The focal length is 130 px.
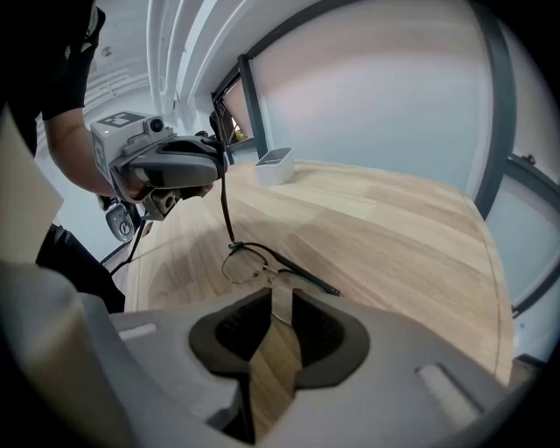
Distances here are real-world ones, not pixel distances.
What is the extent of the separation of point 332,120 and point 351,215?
0.848m

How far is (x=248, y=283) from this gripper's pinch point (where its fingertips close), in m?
0.037

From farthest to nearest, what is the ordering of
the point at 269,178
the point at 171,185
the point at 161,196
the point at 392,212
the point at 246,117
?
the point at 246,117 > the point at 269,178 > the point at 392,212 > the point at 161,196 > the point at 171,185

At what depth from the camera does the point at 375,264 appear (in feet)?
0.397

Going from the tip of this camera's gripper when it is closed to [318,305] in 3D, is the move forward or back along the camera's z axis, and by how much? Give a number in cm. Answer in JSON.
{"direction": "back", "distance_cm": 2.8}

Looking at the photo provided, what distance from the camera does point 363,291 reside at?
10.3 cm

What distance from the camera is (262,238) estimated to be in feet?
0.619

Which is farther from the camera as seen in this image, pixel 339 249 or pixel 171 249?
pixel 171 249

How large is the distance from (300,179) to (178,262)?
0.355 metres

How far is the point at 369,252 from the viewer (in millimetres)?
135

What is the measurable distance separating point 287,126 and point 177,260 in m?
1.203

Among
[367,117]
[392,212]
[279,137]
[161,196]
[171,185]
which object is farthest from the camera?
[279,137]

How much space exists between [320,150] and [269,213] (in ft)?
2.901

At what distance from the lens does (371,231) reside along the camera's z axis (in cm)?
16.1

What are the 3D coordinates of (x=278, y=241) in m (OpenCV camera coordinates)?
(-0.002, 0.024, 0.179)

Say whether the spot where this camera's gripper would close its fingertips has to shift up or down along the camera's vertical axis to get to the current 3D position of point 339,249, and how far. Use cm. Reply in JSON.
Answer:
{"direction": "up", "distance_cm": 2.2}

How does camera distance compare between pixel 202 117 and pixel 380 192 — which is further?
pixel 202 117

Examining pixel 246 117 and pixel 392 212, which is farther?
pixel 246 117

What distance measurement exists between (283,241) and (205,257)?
116 mm

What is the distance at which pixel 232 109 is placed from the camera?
1.350 meters

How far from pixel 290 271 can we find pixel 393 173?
0.451 metres

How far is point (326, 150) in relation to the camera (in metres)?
0.843

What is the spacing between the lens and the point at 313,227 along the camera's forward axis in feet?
0.620

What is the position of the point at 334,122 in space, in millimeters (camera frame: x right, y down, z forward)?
(350, -654, 684)

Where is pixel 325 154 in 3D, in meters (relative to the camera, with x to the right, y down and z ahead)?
(0.330, -0.510, 0.873)

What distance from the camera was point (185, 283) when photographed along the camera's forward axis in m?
0.137

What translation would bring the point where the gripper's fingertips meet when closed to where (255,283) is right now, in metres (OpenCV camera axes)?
(-0.019, 0.010, 0.023)
